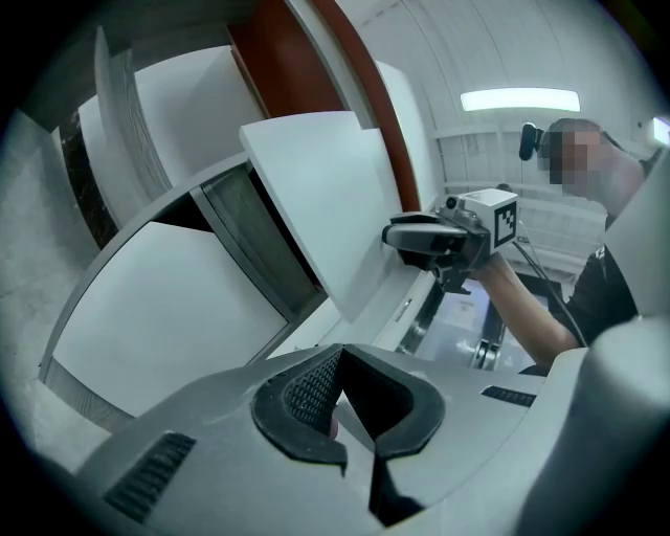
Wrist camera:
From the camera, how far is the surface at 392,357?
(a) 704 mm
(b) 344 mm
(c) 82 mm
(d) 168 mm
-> (c) 82 mm
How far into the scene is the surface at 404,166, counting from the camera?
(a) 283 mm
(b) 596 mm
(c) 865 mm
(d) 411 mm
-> (a) 283 mm
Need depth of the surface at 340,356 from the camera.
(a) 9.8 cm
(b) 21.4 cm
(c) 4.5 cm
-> (a) 9.8 cm
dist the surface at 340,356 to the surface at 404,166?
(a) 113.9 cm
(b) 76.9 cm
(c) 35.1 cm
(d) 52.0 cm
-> (c) 35.1 cm
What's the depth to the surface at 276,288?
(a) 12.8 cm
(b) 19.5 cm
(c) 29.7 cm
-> (b) 19.5 cm
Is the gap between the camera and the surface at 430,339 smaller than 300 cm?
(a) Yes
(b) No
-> (a) Yes
